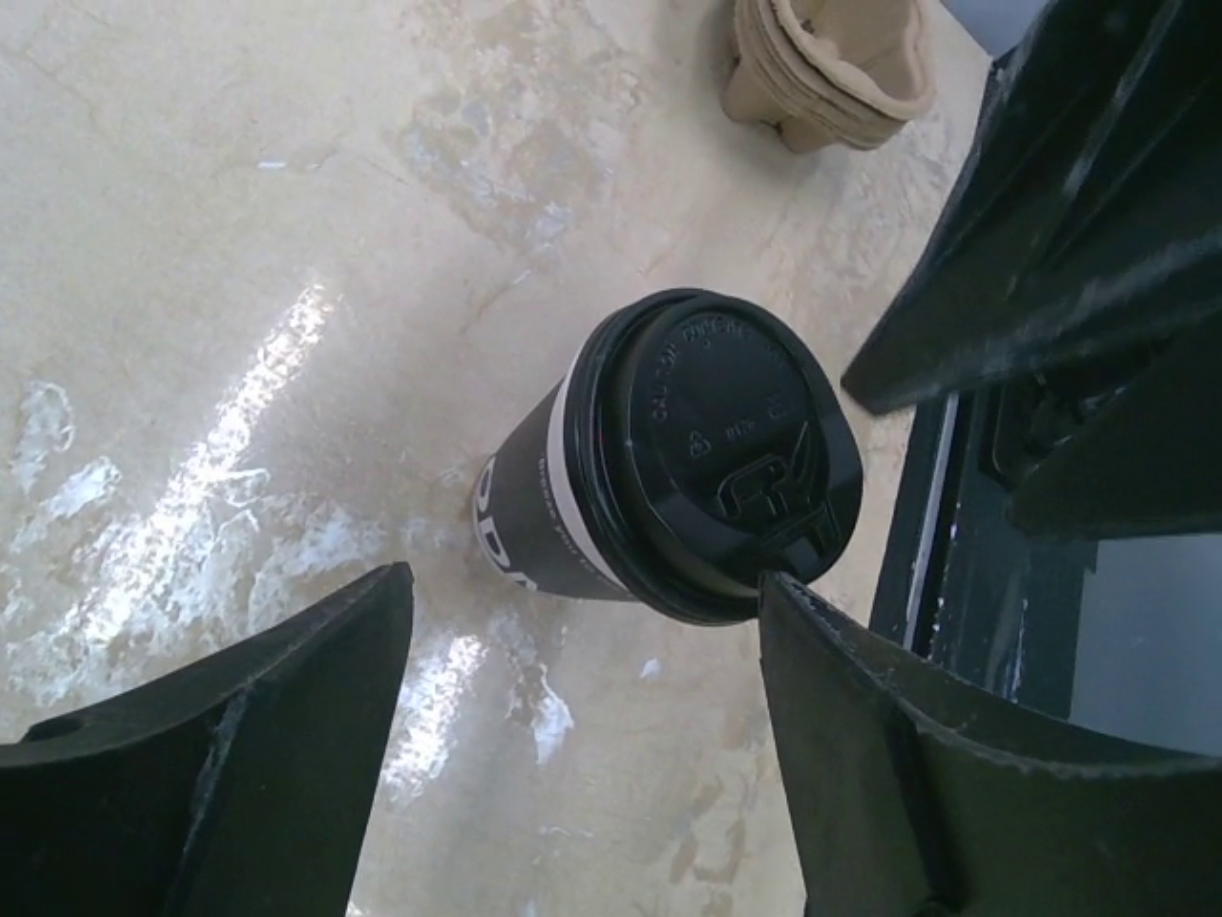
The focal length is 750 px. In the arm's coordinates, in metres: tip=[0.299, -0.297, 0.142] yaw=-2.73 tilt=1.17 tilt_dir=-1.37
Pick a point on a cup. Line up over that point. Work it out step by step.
Cup: at (684, 467)
Going straight down, the gripper lands at: (428, 626)
Offset right in the picture ≈ 0.030 m
Offset up in the picture ≈ 0.031 m
Picture right, in the arm's axes = (cos(yaw), sin(yaw)) = (cos(-2.73), sin(-2.73)) = (-0.916, -0.400)
Picture up, in the arm's axes = (-sin(yaw), cos(yaw)) = (0.400, -0.916)
Move = offset right × picture right + offset up × picture up = 0.030 × (-0.916, -0.400) + 0.031 × (0.400, -0.916) = (-0.015, -0.040) m
New position = tip + move = (0.299, -0.297) + (-0.015, -0.040) = (0.284, -0.337) m
Distance to move = √((-0.015)² + (-0.040)²) = 0.043 m
Lined up before moving (within 0.02 m)? 0.043 ≥ 0.02, so no
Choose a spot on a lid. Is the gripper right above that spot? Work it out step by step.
Lid: at (718, 405)
Going straight down, the gripper lands at: (428, 626)
Offset right in the picture ≈ 0.041 m
Offset up in the picture ≈ 0.049 m
Picture right, in the arm's axes = (cos(yaw), sin(yaw)) = (cos(-2.73), sin(-2.73)) = (-0.916, -0.400)
Picture up, in the arm's axes = (-sin(yaw), cos(yaw)) = (0.400, -0.916)
Move = offset right × picture right + offset up × picture up = 0.041 × (-0.916, -0.400) + 0.049 × (0.400, -0.916) = (-0.018, -0.061) m
New position = tip + move = (0.299, -0.297) + (-0.018, -0.061) = (0.281, -0.358) m
Distance to move = √((-0.018)² + (-0.061)²) = 0.064 m
Lined up (within 0.02 m)? 0.064 ≥ 0.02, so no
